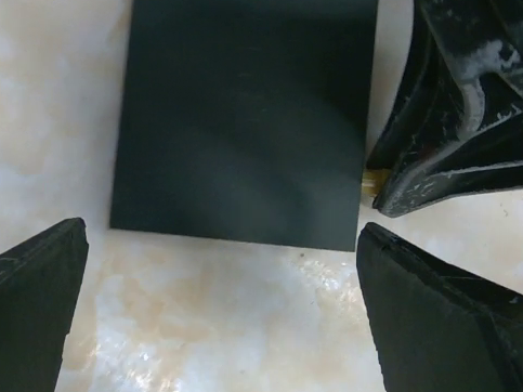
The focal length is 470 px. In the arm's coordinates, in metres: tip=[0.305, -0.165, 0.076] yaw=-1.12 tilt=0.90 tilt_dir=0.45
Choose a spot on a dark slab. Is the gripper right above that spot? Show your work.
Dark slab: pixel (242, 147)
Spot straight below the gripper: (215, 224)
Offset right in the picture ~ 0.011 m
Offset up in the picture ~ 0.032 m
Picture right, in the arm's axes = (cos(yaw), sin(yaw)) = (cos(-1.12), sin(-1.12)) = (0.436, -0.900)
Picture up, in the arm's axes = (-sin(yaw), cos(yaw)) = (0.900, 0.436)
Move = offset right * picture right + offset up * picture up = 0.011 * (0.436, -0.900) + 0.032 * (0.900, 0.436) = (0.034, 0.004) m
New position = tip + move = (0.305, -0.165) + (0.034, 0.004) = (0.339, -0.161) m
Length of the move = sqrt(0.034**2 + 0.004**2) = 0.034 m
Lined up (within 0.02 m)? 0.034 >= 0.02, so no
